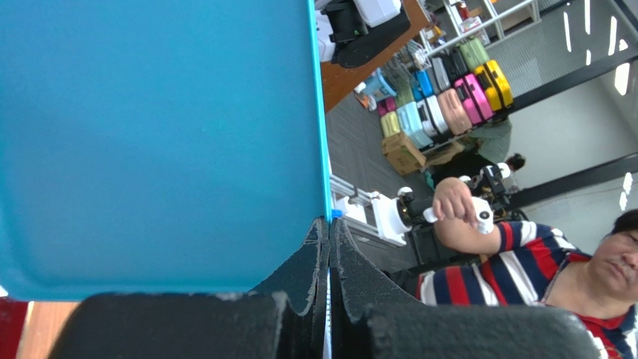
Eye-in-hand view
- Q: distance between the lid at (x=137, y=127) and the surface at (x=580, y=183) (cm)?
- 384.1 cm
- What's the range from the camera to the surface at (x=226, y=310) (cm)?
- 3.3 cm
- Camera-to-surface at (x=3, y=263) range (cm)?
- 18.4 cm
- Which of the lid at (x=137, y=127) and the surface at (x=633, y=55) is at the greater distance from the camera?
- The surface at (x=633, y=55)
